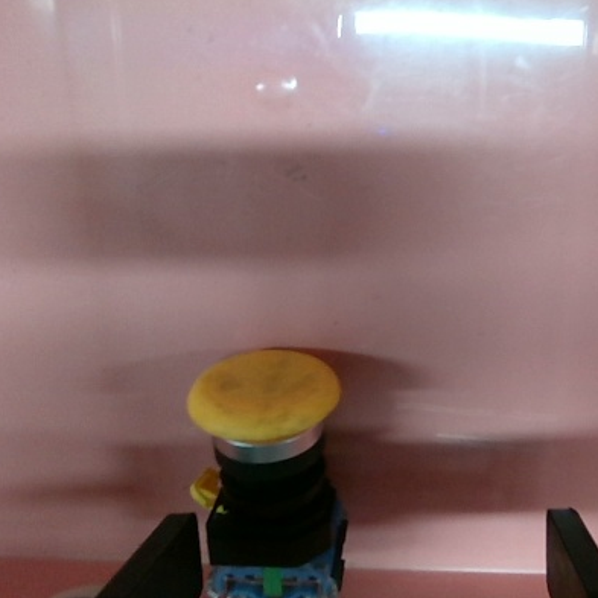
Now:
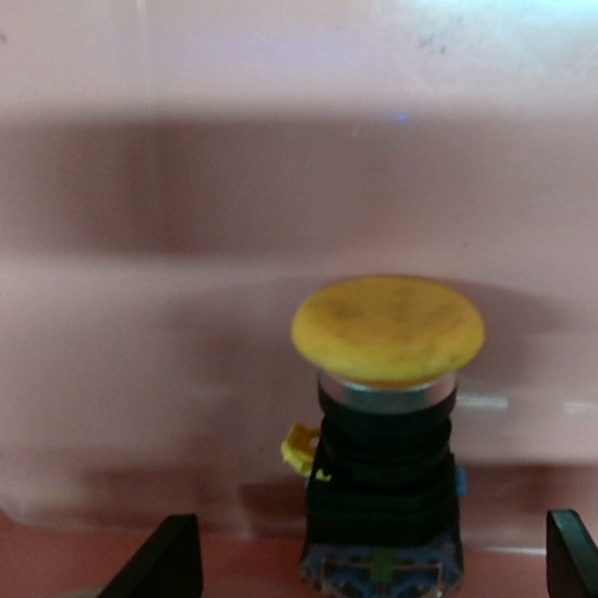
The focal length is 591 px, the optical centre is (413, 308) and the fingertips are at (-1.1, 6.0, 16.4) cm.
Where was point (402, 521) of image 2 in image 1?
[286, 543]
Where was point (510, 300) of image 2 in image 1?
[371, 363]
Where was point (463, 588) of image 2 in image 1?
out of view
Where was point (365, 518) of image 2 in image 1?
[257, 541]
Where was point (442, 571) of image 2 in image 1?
[321, 585]
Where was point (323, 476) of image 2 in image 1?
[223, 511]
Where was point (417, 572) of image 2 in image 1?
[302, 587]
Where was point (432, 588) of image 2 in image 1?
out of view
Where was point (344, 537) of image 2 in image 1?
[240, 560]
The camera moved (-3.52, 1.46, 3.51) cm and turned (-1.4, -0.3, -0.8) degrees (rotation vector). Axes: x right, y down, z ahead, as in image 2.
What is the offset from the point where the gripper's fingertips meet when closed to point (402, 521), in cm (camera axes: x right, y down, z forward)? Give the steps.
Same point in image 1: (286, 543)
Lens distortion: small
With the camera's turn undone = (286, 543) rotated by (1.4, 0.3, 0.8) degrees = (287, 524)
Shift in x = 287 - 402 = -115 px
Pixels from centre = 287 - 413 = -126 px
Depth = (focal length * move right - pixels from centre * move ahead) / shift = (591 * (-3.52) - (-126) * 3.51) / (-115) = (-2080.32 - (-442.26)) / (-115) = -1638.06 / (-115) = 14.2 cm
Right of the camera = (x - centre x) * depth / focal length = (402 - 413) * 14.2 / 591 = -0.3 cm
Down from the camera = (y - centre y) * depth / focal length = (521 - 308) * 14.2 / 591 = 5.1 cm
From the fingertips = (right, down, depth) - fingertips = (-0.3, 5.1, 14.2) - (-1.1, 6.0, 16.4) = (0.8, -0.9, -2.2) cm
Between the fingers? maybe
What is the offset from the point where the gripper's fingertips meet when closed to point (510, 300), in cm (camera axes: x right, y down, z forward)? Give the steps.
Same point in image 1: (371, 363)
Lens distortion: small
With the camera's turn undone = (371, 363) rotated by (1.4, 0.3, 0.8) degrees = (374, 348)
Shift in x = 374 - 510 = -136 px
Pixels from centre = 374 - 413 = -39 px
Depth = (focal length * move right - pixels from centre * move ahead) / shift = (591 * (-3.52) - (-39) * 3.51) / (-136) = (-2080.32 - (-136.89)) / (-136) = -1943.43 / (-136) = 14.3 cm
Right of the camera = (x - centre x) * depth / focal length = (510 - 413) * 14.3 / 591 = 2.3 cm
Down from the camera = (y - centre y) * depth / focal length = (300 - 308) * 14.3 / 591 = -0.2 cm
From the fingertips = (right, down, depth) - fingertips = (2.3, -0.2, 14.3) - (-1.1, 6.0, 16.4) = (3.4, -6.2, -2.1) cm
Between the fingers? no
